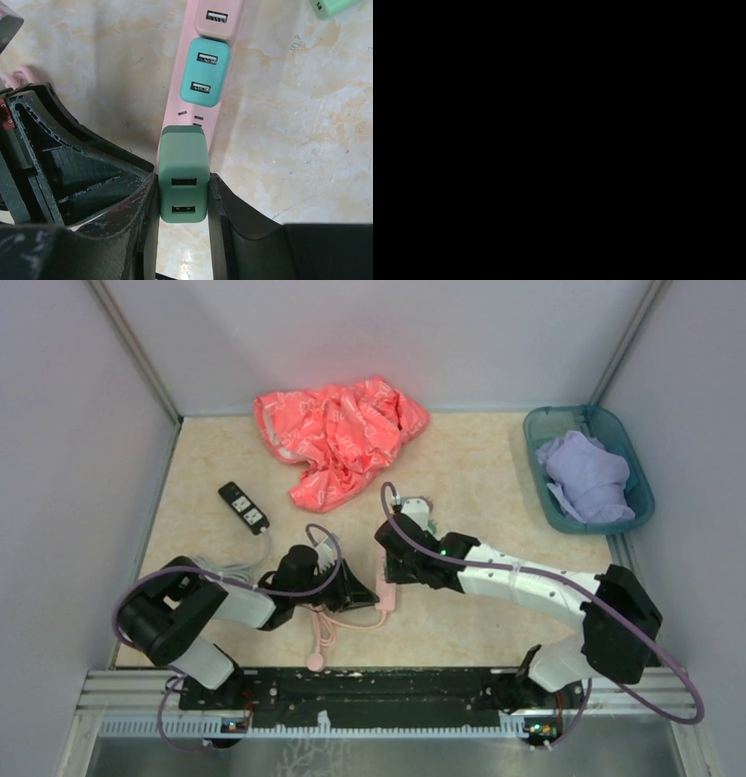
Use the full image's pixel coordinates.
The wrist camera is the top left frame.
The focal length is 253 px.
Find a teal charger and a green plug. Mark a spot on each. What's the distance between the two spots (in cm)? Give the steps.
Teal charger: at (204, 72), depth ≈ 15.9 cm
Green plug: at (182, 169), depth ≈ 12.2 cm
Difference across the image ≈ 5.8 cm
Depth difference = 15.9 - 12.2 = 3.7 cm
Total distance = sqrt(difference across the image^2 + depth difference^2) = sqrt(5.8^2 + 3.7^2) = 6.9 cm
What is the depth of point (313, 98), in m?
0.214
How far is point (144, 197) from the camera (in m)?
0.101
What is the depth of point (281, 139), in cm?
22.8
